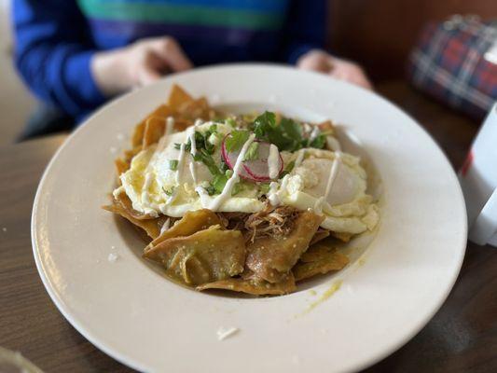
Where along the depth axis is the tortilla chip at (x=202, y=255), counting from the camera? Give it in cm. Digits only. 40.6
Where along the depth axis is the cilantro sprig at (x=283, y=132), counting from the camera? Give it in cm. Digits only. 46.6
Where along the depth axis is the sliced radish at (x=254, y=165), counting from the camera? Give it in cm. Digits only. 42.5
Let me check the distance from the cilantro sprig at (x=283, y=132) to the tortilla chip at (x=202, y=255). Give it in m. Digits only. 0.110
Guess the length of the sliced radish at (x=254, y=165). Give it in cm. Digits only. 3.8
